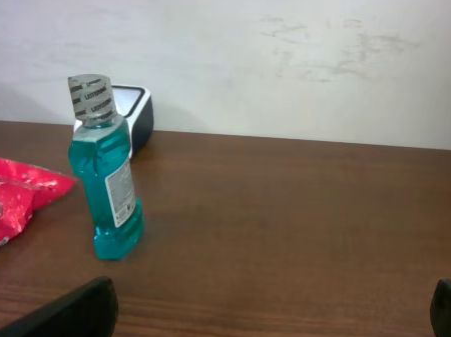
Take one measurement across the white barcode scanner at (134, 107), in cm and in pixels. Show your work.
Real size ~ 10.2 cm
Edge pixels: (129, 86), (144, 144)
Size in the image = sqrt((144 - 129)**2 + (144 - 86)**2) = 60 px
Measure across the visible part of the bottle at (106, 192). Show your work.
Real size ~ 17.8 cm
Edge pixels: (87, 75), (118, 259)
Size in the image = sqrt((118 - 87)**2 + (259 - 75)**2) = 187 px
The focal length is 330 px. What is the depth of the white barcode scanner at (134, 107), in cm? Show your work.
Depth = focal length * real size / size in the image = 330 * 10.2 / 60 = 56.1 cm
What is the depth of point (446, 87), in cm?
58.3
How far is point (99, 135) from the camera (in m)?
0.27
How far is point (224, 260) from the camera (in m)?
0.34
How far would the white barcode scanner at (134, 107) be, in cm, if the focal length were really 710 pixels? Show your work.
Depth = focal length * real size / size in the image = 710 * 10.2 / 60 = 120.7 cm
